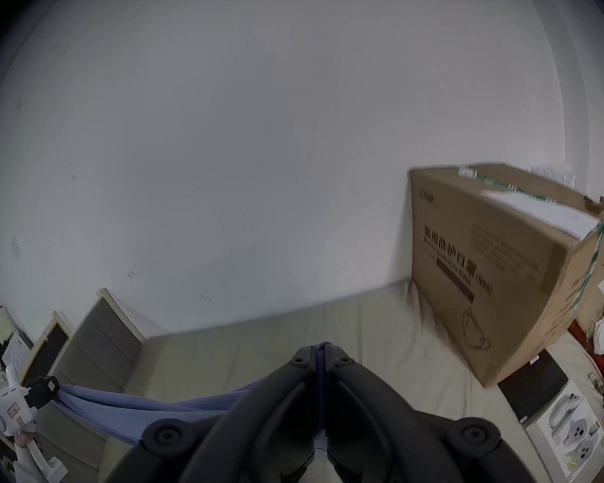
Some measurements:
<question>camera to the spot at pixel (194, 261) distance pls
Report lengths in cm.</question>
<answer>Approximately 81 centimeters.</answer>
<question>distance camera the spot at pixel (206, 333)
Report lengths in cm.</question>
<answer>Approximately 91 centimeters.</answer>
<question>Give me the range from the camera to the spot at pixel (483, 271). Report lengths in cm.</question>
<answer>Approximately 40 centimeters.</answer>
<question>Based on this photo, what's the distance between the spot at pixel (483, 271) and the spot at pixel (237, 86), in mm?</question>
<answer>Approximately 876 millimeters.</answer>
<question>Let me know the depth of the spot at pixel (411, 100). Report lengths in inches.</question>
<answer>Approximately 23 inches.</answer>
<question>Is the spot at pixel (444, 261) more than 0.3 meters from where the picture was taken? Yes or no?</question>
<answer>Yes.</answer>
